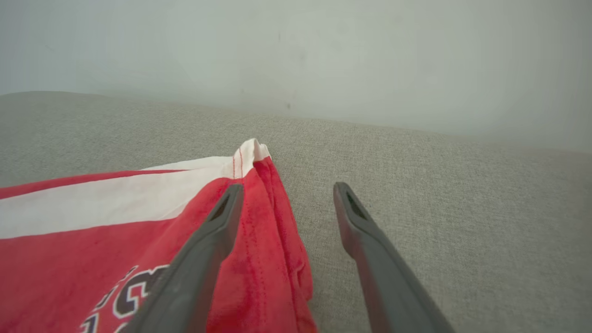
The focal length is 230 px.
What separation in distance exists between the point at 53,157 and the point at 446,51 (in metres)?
0.45

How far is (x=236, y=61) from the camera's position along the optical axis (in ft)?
1.20

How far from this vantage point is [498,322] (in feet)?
0.39

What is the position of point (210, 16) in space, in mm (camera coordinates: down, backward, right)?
(-215, -325, -122)

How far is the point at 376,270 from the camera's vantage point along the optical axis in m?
0.07

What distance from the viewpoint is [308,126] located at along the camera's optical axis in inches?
9.75

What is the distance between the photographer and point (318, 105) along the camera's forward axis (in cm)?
39.0

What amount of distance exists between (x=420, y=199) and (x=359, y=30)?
0.768ft

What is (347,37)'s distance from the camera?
11.97 inches

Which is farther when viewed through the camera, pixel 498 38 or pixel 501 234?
pixel 498 38

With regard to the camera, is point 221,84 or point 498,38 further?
point 221,84

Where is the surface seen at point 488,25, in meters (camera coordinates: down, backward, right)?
(-0.164, -0.256, 0.228)

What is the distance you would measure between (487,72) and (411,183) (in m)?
0.23

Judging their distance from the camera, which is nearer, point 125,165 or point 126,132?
point 125,165

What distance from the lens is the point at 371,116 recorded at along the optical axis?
382mm

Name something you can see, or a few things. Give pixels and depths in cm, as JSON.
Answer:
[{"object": "pale wall", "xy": [296, 50], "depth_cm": 33.3}]

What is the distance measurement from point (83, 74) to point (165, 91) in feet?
0.65

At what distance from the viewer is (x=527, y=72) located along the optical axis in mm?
279
